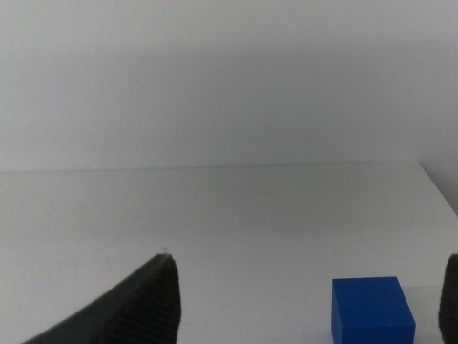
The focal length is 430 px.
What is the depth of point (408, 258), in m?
0.445
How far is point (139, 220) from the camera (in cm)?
52.2
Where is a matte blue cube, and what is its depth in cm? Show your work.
Position in the image: (371, 318)
Edges: (332, 310), (409, 310)
Size in the image = 409 - 332 = 77 px
Physical size ≈ 5.5 cm
Distance from the camera = focal length · physical size / size in the image = 430 · 5.5 / 77 = 30.7 cm
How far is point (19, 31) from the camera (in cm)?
56.5
